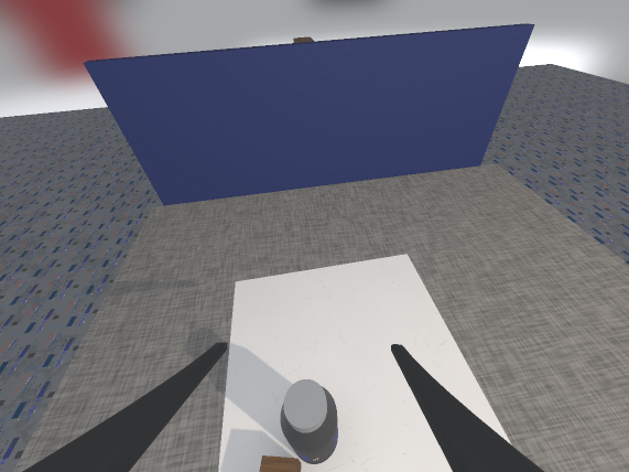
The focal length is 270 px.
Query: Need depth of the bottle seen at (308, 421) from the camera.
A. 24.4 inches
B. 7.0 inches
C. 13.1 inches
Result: B. 7.0 inches
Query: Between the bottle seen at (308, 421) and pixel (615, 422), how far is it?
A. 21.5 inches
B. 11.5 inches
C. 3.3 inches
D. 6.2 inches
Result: B. 11.5 inches
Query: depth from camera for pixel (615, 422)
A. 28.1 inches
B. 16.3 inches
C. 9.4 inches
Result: C. 9.4 inches
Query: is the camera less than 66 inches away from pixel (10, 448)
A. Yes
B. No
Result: A. Yes
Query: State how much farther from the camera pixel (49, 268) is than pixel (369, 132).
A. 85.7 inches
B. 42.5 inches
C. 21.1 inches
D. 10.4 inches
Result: B. 42.5 inches
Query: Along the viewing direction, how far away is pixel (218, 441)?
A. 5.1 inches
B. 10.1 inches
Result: B. 10.1 inches
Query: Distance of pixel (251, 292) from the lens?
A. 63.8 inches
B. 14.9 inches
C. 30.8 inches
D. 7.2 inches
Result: B. 14.9 inches
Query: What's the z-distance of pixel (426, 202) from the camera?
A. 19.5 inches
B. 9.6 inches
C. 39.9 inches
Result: A. 19.5 inches
